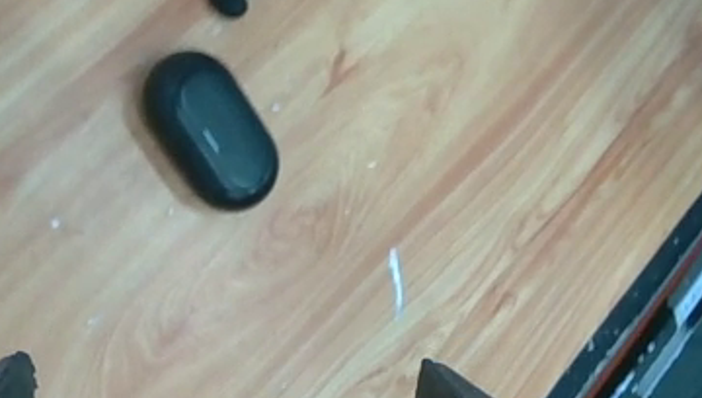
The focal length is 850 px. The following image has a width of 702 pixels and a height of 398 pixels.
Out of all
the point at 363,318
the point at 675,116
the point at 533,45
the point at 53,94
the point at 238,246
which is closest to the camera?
the point at 53,94

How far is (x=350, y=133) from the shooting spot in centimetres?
38.4

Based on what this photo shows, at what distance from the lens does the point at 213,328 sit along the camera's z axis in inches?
13.48

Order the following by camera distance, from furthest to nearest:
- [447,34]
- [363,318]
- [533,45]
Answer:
[533,45] > [447,34] > [363,318]

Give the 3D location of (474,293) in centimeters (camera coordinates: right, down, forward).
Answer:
(5.9, 4.7, 42.3)

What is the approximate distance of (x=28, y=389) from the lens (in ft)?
0.439

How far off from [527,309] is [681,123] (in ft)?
0.508

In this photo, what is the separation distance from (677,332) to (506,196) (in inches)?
6.15

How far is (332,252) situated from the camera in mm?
377

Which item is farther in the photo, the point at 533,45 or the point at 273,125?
the point at 533,45

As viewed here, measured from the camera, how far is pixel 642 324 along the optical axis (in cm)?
49.7

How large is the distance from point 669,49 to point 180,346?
33.4 cm

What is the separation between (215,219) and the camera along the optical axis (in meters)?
0.345

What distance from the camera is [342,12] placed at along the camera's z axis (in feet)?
1.260

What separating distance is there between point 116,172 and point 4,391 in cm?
21.1

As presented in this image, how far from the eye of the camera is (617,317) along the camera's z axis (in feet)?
1.591

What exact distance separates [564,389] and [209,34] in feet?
0.870

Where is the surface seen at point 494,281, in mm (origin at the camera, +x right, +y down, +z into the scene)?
(69, 42, 431)

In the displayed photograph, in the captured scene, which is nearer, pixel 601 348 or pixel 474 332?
pixel 474 332

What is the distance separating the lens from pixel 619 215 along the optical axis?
1.586ft

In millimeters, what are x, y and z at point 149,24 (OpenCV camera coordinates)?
(-80, -68, 331)

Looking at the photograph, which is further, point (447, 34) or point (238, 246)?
point (447, 34)

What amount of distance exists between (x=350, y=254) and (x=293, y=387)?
0.064m
